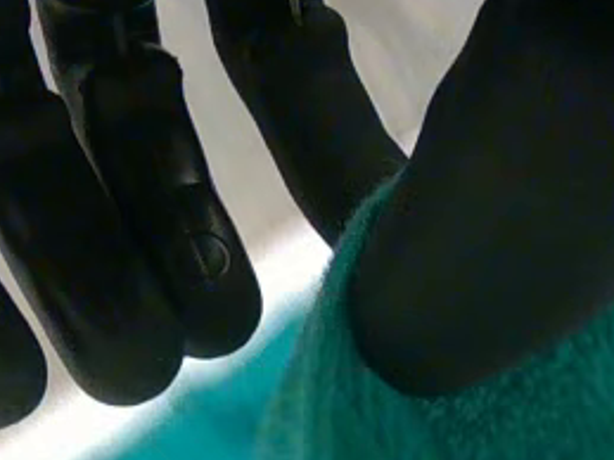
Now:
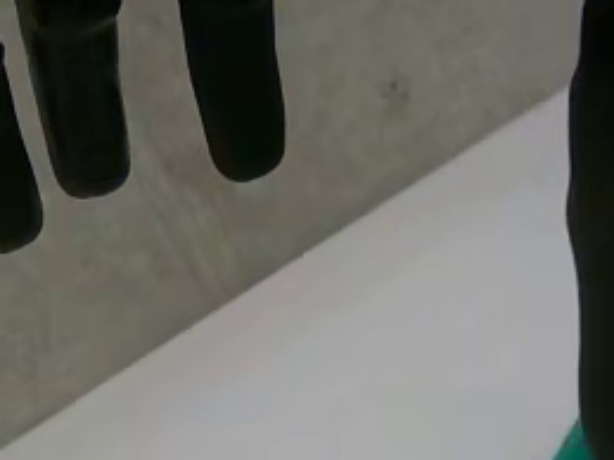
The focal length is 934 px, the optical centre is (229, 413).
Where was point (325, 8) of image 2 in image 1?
out of view
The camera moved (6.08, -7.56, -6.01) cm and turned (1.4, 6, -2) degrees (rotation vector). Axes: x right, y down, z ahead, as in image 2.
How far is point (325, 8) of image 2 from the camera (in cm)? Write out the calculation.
Match in image 1: out of view, so can't triangulate
Estimated depth ~ 72.7 cm
